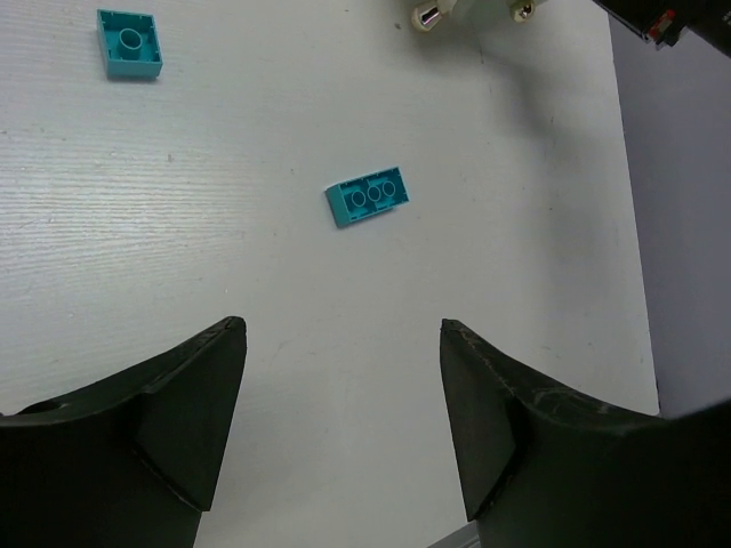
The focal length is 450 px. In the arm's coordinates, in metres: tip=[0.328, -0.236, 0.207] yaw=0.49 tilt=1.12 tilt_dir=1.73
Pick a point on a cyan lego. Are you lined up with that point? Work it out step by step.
Cyan lego: at (359, 199)
Going straight down, the gripper lands at: (196, 331)
Offset right in the image ≈ 0.117 m
Offset up in the image ≈ 0.109 m
Image right, in the arm's axes = (cos(yaw), sin(yaw)) = (cos(0.49), sin(0.49)) = (0.882, 0.471)
Image up, in the arm's axes = (-sin(yaw), cos(yaw)) = (-0.471, 0.882)
Move = offset right × image right + offset up × image up = 0.117 × (0.882, 0.471) + 0.109 × (-0.471, 0.882) = (0.052, 0.151) m
Target = tip + move = (0.328, -0.236) + (0.052, 0.151) = (0.380, -0.085) m
Distance to move = √(0.052² + 0.151²) = 0.160 m
Lined up (within 0.02 m)? 0.160 ≥ 0.02, so no
